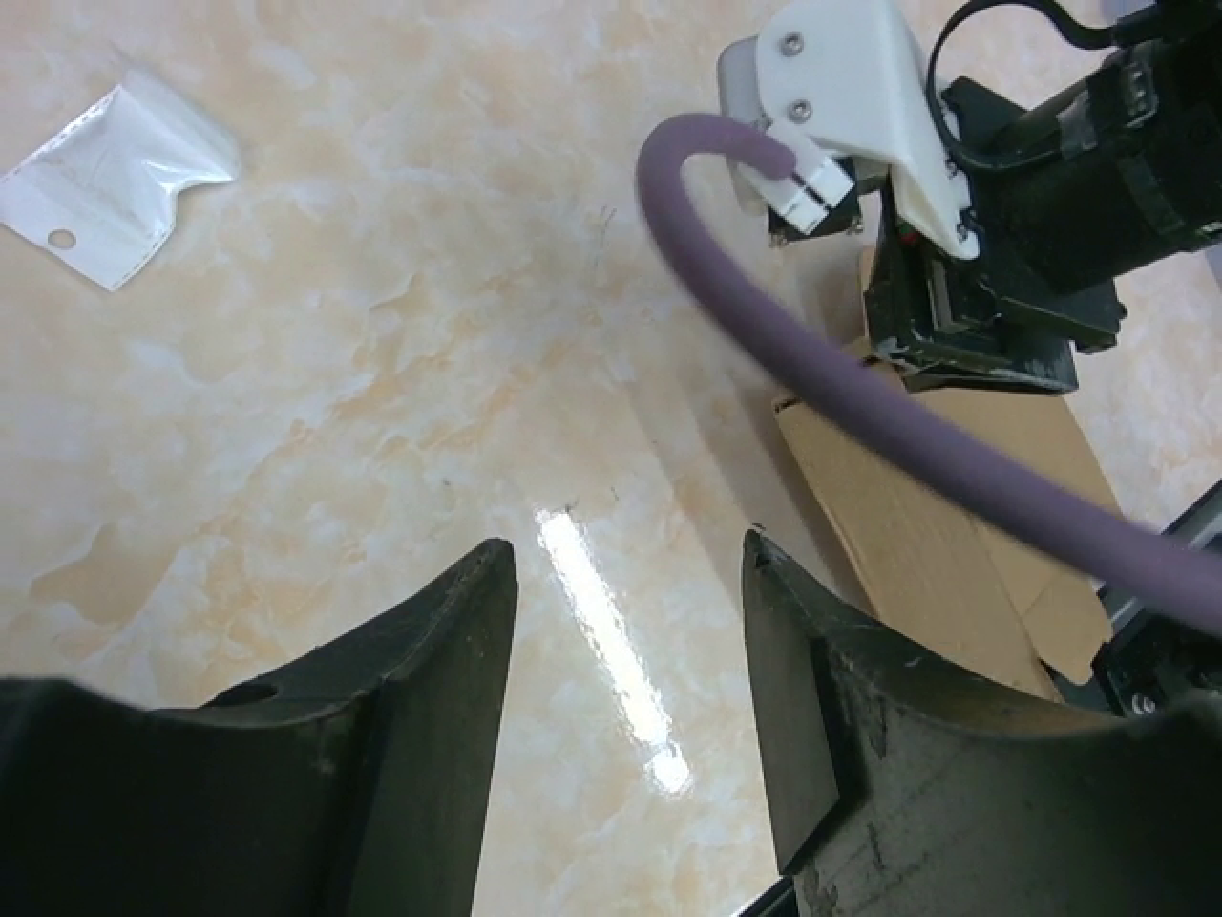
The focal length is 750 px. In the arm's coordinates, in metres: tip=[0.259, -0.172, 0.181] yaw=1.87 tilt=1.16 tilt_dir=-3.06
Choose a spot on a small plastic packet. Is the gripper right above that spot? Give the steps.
Small plastic packet: pixel (90, 199)
Going straight down, the gripper lands at: (445, 599)
Offset right in the image ≈ -0.139 m
Offset up in the image ≈ 0.137 m
Image right, in the arm's axes = (cos(yaw), sin(yaw)) = (cos(1.87), sin(1.87)) = (-0.295, 0.956)
Image up, in the arm's axes = (-sin(yaw), cos(yaw)) = (-0.956, -0.295)
Move = offset right × image right + offset up × image up = -0.139 × (-0.295, 0.956) + 0.137 × (-0.956, -0.295) = (-0.090, -0.173) m
Goal = tip + move = (0.259, -0.172) + (-0.090, -0.173) = (0.169, -0.345) m
Distance to move = √((-0.090)² + (-0.173)²) = 0.195 m
Lined up (within 0.02 m)? 0.195 ≥ 0.02, so no
